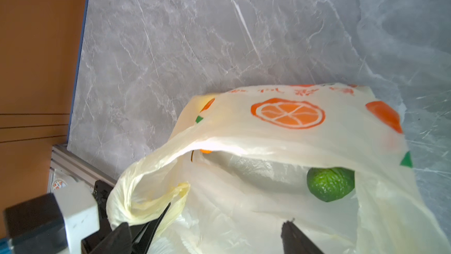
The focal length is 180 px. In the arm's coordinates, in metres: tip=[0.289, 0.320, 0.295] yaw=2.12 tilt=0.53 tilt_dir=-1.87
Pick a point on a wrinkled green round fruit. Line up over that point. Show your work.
Wrinkled green round fruit: pixel (331, 183)
Spot straight below the gripper: (256, 147)
Error right in the image ≈ 0.117 m
Error up in the image ≈ -0.039 m
Image right, in the arm's axes = (cos(yaw), sin(yaw)) = (cos(2.12), sin(2.12)) = (-0.522, 0.853)
Image up, in the arm's axes = (-sin(yaw), cos(yaw)) = (-0.853, -0.522)
Move = error right × image right + error up × image up = 0.117 × (-0.522, 0.853) + (-0.039) × (-0.853, -0.522) = (-0.028, 0.120) m
Goal = tip + move = (0.289, 0.320) + (-0.028, 0.120) = (0.261, 0.440) m
Length of the move = √((-0.028)² + 0.120²) = 0.123 m
Lined up before moving (within 0.02 m)? 0.123 ≥ 0.02, so no
